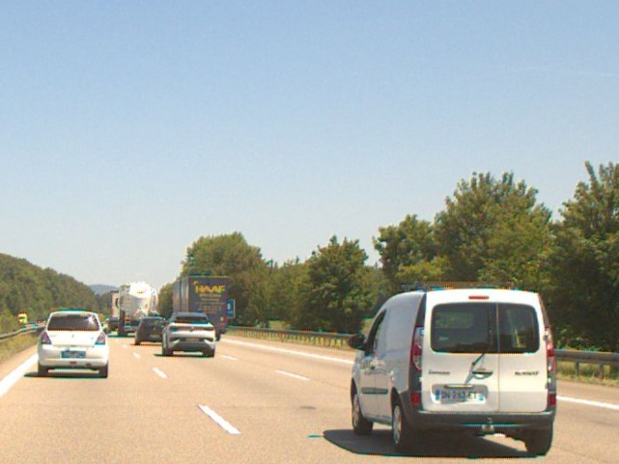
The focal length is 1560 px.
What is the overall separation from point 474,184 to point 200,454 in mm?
57422

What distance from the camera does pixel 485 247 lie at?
235ft

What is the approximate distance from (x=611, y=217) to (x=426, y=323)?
36.3m

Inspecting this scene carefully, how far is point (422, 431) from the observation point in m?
16.9

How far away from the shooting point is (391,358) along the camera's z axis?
18.4m

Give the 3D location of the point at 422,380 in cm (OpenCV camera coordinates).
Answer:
(119, 151, 1683)

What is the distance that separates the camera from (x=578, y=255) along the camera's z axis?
176 ft

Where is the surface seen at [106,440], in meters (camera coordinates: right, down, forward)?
(-2.47, 2.43, 18.88)

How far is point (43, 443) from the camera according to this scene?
18234mm

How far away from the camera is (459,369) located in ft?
53.8

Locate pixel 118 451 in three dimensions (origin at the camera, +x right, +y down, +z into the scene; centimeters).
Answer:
(-215, 237, 1746)

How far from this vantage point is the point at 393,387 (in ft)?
60.0

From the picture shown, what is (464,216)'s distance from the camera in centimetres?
7339

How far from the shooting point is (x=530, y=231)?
6564 centimetres
